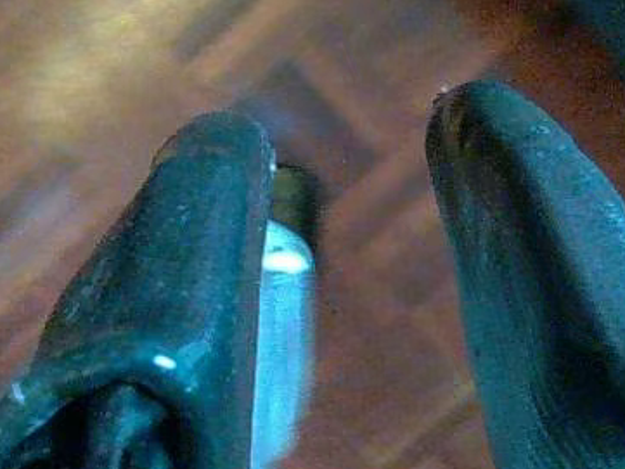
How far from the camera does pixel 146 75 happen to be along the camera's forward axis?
0.636 m

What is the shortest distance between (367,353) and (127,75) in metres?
0.353

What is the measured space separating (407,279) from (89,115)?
0.337 m

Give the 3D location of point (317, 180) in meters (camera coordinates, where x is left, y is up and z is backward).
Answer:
(-0.004, 0.051, -0.660)

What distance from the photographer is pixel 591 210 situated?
6.6 cm

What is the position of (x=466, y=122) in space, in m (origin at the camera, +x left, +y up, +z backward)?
(-0.019, 0.014, -0.084)

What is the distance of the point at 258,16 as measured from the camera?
623 millimetres

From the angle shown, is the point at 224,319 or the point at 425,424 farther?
the point at 425,424

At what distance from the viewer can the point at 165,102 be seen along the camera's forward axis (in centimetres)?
64.1

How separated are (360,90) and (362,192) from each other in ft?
0.316

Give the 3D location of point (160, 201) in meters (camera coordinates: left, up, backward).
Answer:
(0.015, 0.003, -0.068)

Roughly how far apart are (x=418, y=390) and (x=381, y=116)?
0.916 feet

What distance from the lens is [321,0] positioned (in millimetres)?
620

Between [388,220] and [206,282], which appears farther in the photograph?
[388,220]

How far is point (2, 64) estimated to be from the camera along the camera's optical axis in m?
0.629

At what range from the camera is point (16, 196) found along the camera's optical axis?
2.172 ft

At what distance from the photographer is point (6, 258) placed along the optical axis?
2.227ft

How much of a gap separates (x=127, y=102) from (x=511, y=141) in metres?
0.608

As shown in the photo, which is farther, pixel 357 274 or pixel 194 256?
pixel 357 274

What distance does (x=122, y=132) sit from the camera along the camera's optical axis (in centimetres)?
64.8

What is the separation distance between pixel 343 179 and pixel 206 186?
59.3 cm
